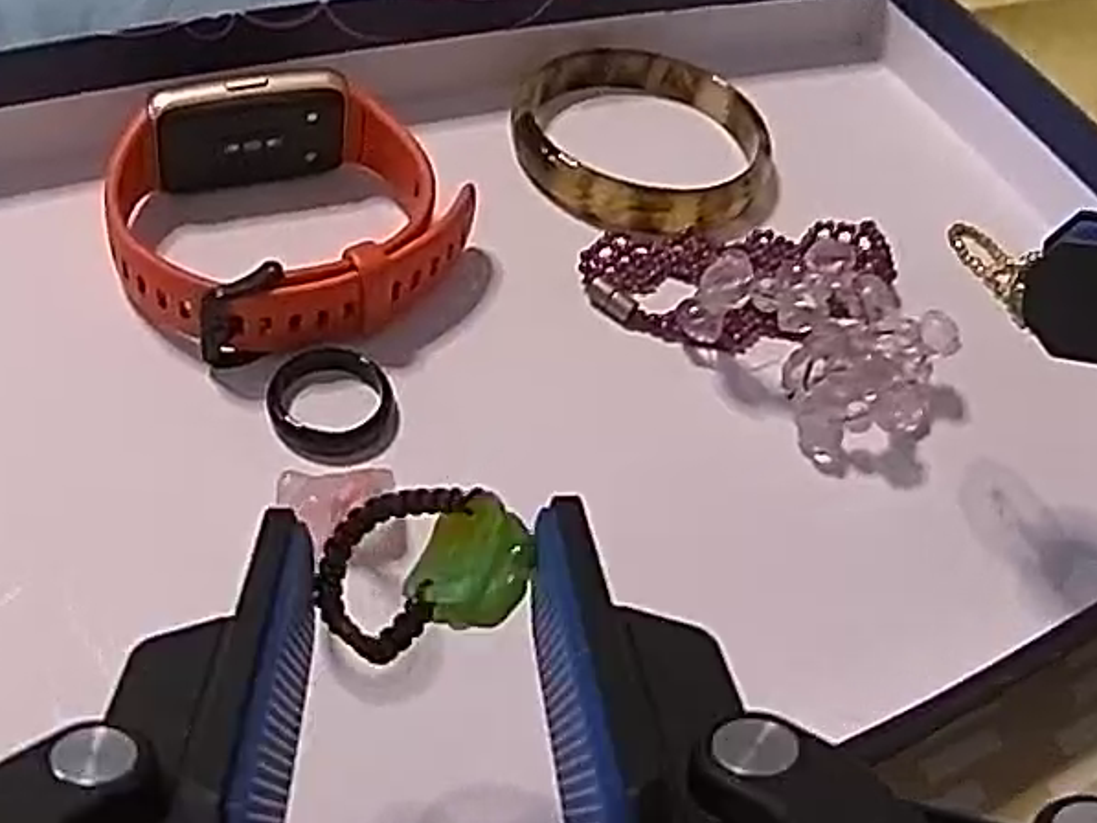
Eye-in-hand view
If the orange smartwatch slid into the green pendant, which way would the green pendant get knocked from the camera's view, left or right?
right
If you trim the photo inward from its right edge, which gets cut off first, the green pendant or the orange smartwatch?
the green pendant
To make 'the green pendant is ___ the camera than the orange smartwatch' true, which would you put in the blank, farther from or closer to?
closer to
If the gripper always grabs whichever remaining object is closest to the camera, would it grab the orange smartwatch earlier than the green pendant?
no
